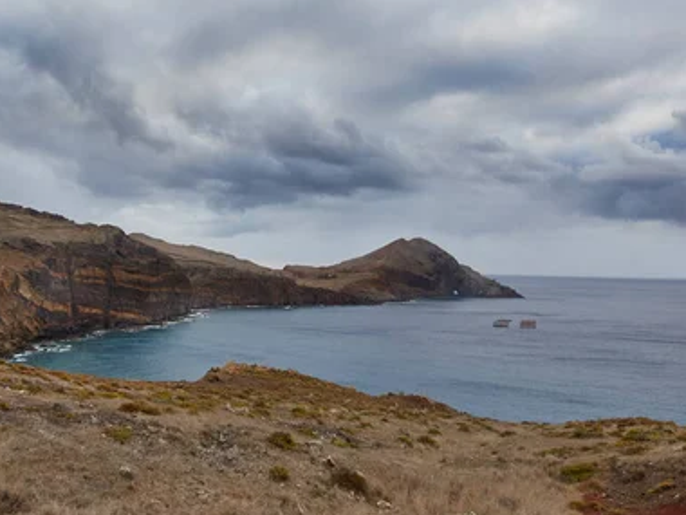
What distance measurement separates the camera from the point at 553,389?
7568 centimetres

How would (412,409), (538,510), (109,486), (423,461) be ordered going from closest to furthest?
(109,486) → (538,510) → (423,461) → (412,409)

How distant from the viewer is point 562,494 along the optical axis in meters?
22.8

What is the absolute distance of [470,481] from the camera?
22634mm

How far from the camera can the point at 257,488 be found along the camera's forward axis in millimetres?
16624

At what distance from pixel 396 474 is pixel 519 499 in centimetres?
456

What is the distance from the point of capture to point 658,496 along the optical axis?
22030 mm

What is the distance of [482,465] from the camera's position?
27.9 meters

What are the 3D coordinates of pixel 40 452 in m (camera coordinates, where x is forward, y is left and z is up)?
(15.21, 8.80, -5.68)

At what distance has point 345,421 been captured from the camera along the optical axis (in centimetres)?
3411

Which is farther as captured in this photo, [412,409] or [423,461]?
[412,409]

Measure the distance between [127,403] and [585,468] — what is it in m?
21.5

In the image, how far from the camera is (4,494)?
11.9m

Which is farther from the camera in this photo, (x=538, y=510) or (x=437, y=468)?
(x=437, y=468)

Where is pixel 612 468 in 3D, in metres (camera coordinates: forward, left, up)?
(27.17, -12.48, -9.93)

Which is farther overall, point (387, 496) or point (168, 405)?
point (168, 405)

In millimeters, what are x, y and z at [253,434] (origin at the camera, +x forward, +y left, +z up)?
(23007, 3845, -7504)

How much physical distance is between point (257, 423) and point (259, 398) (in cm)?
1244

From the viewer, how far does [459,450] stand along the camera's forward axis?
3191cm

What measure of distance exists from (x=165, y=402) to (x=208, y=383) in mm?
19849

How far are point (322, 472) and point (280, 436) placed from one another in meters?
3.40

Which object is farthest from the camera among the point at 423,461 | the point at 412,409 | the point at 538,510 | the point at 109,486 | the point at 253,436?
the point at 412,409

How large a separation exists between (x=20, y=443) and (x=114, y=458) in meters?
2.75
